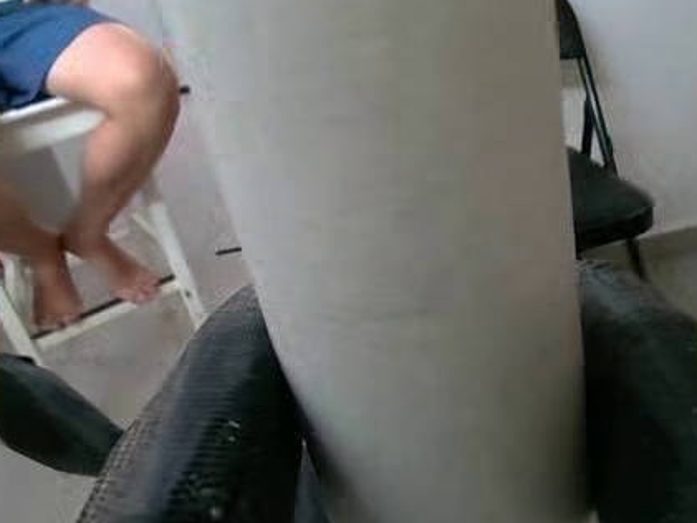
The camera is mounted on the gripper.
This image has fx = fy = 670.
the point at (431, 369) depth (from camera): 63 millimetres
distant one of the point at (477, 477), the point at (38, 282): the point at (38, 282)
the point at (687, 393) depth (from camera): 61 millimetres
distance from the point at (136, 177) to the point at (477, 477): 1090 millimetres
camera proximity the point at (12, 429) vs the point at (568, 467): the point at (568, 467)
